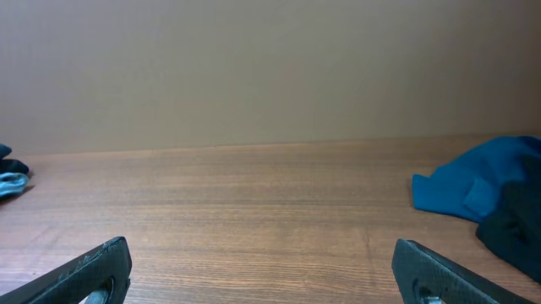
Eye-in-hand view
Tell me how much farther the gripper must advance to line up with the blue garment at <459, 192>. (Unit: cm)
About 26 centimeters
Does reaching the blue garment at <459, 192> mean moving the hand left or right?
Right
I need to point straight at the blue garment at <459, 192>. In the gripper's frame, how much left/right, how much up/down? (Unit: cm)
Right 27 centimeters and down 15 centimeters
